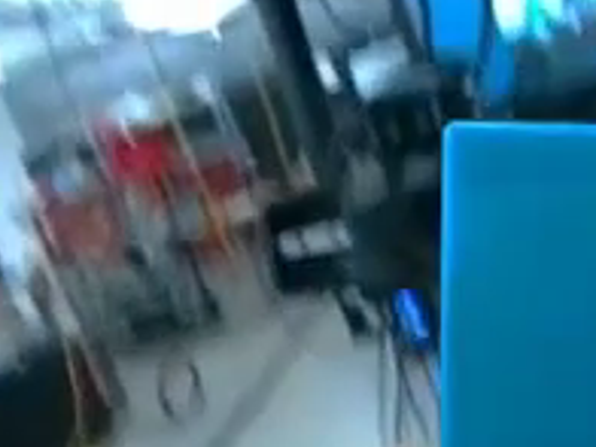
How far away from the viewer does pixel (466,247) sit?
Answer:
0.3 ft.
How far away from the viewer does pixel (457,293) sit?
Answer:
0.3 ft.
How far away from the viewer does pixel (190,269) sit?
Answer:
16.6 ft.
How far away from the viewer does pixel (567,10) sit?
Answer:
4.1 ft.
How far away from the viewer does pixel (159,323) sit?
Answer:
16.7 ft.
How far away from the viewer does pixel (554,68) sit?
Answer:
4.0 ft.
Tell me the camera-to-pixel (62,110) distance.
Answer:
16.2 ft.
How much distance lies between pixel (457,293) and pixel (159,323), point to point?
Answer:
16.6 ft.
